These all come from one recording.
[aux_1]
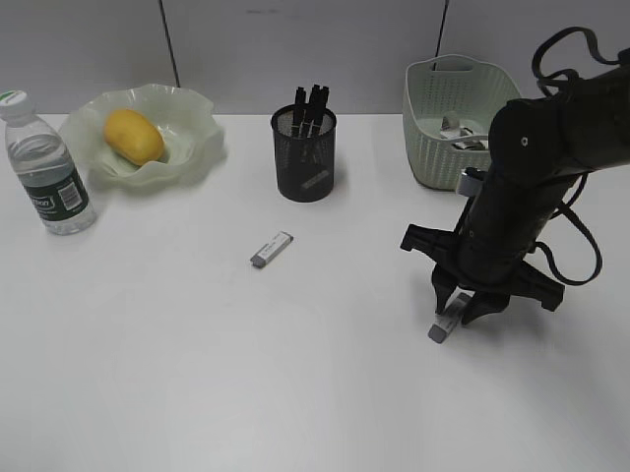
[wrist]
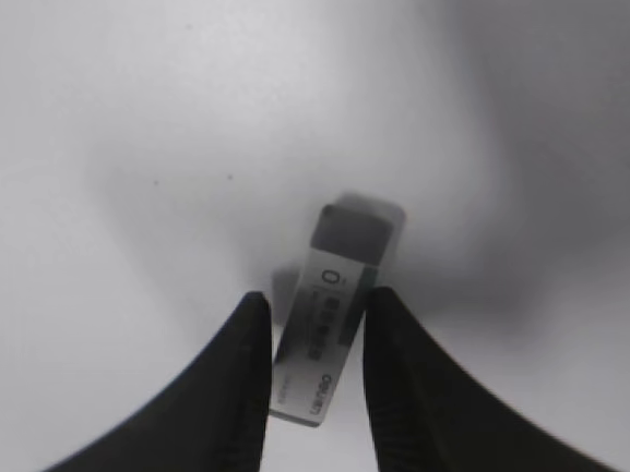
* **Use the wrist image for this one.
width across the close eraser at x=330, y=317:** 0.6 inches
